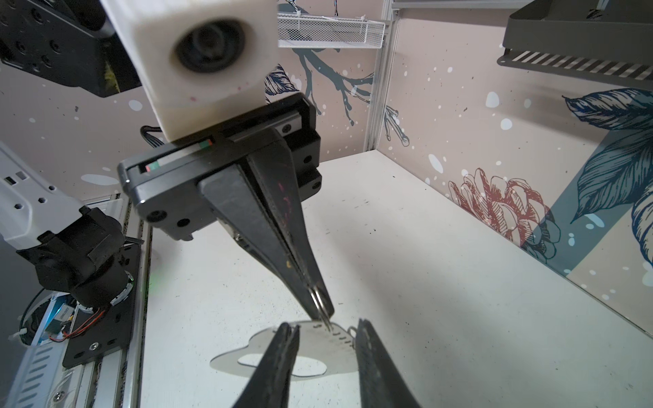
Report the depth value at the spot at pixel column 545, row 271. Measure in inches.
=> 18.1
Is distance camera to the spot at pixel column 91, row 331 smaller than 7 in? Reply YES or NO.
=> NO
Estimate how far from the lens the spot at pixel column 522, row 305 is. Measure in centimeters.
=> 40.2
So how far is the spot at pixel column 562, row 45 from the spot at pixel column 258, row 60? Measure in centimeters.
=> 43.6
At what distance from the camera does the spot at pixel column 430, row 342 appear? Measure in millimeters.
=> 349
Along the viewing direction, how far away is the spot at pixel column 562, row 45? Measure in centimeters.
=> 30.4
